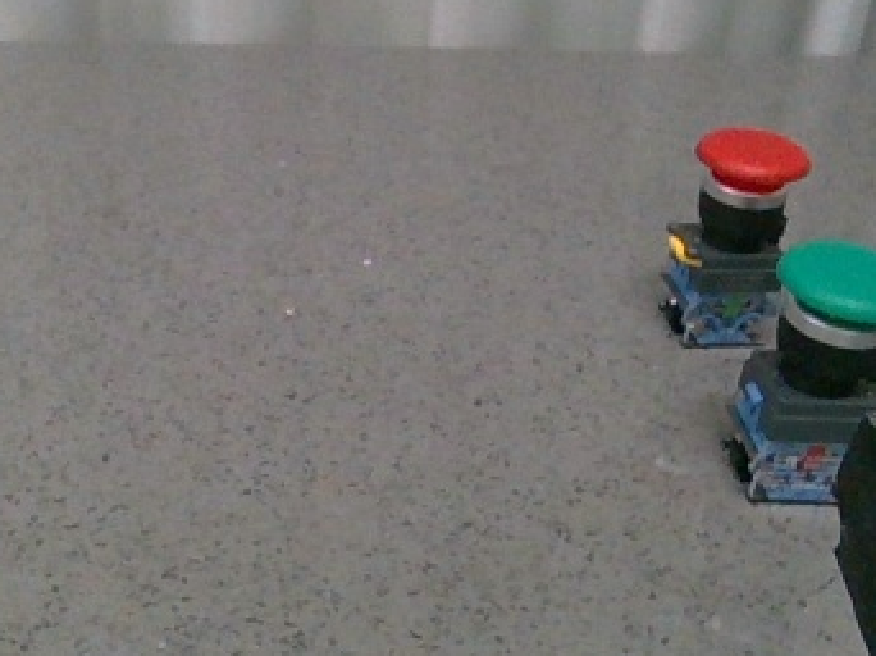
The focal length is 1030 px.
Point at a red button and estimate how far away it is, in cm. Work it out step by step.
Location: (751, 160)
Opposite edges: (700, 161), (808, 161)
Apparent span = 808 - 700 = 108 px
Physical span ≈ 3.6 cm
Depth = focal length × physical span / apparent span = 1030 × 3.6 / 108 = 34.3 cm
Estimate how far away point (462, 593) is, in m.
0.276
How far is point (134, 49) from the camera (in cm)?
68.7
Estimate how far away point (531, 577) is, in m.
0.281
